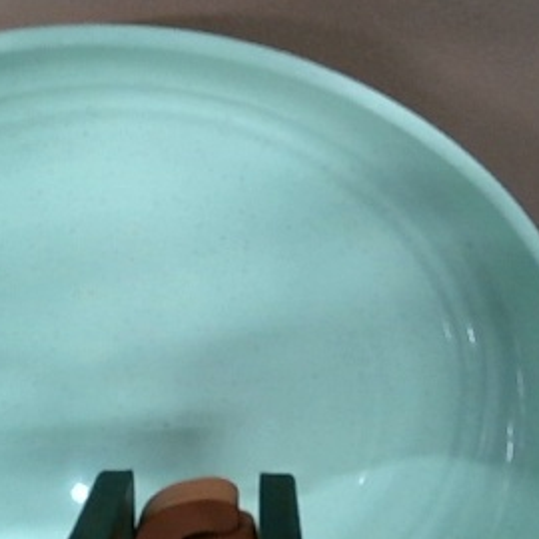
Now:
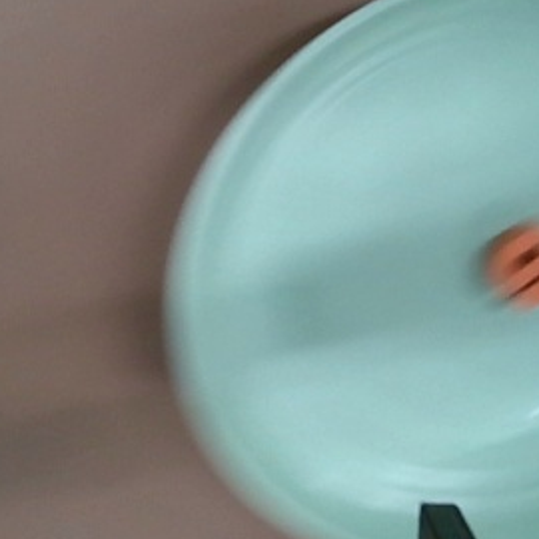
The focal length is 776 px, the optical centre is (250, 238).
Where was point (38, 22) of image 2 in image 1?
out of view
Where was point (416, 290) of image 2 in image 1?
[32, 452]
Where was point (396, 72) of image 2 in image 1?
out of view
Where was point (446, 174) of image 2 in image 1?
[66, 309]
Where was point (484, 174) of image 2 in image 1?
[123, 314]
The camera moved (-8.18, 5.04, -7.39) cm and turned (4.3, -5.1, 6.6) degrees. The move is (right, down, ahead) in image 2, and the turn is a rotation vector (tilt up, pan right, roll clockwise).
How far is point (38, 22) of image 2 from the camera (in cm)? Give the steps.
Same point in image 1: out of view, so can't triangulate
Estimated depth ≈ 22.2 cm
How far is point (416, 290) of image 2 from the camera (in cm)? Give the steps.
Same point in image 1: (32, 452)
Lens distortion: small
With the camera's turn undone = (32, 452) rotated by (-4.3, 5.1, -6.6) degrees = (130, 531)
Disparity in x = 130 − 416 = -286 px
Pixels from centre = 130 − 250 = -120 px
Depth = (focal length × move right − pixels from centre × move ahead) ÷ disparity = (776 × (-8.18) − (-120) × (-7.39)) ÷ (-286) = (-6347.68 − 886.8) ÷ (-286) = -7234.48 ÷ (-286) = 25.3 cm
